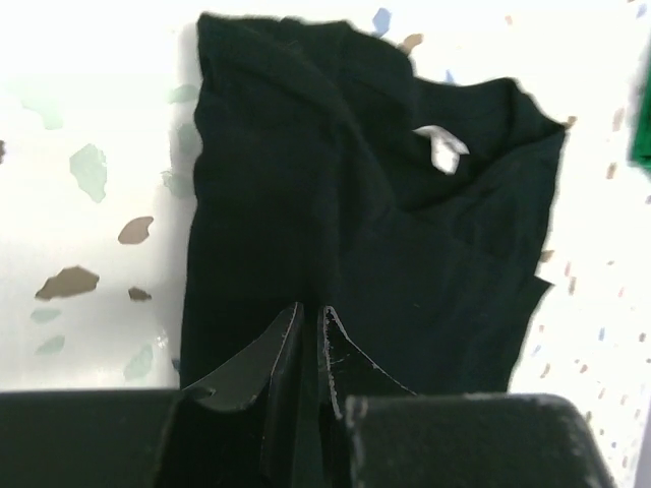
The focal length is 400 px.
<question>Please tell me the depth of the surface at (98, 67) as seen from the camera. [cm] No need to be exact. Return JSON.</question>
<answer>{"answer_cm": 14}</answer>
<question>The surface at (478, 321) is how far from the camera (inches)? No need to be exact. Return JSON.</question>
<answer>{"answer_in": 10}</answer>
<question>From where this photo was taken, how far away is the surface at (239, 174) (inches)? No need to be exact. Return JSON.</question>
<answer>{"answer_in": 6}</answer>
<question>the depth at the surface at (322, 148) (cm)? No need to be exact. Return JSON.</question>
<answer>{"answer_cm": 17}</answer>
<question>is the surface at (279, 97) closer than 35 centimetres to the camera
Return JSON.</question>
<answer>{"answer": true}</answer>
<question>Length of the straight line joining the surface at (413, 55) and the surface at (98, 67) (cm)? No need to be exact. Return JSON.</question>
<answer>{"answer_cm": 15}</answer>
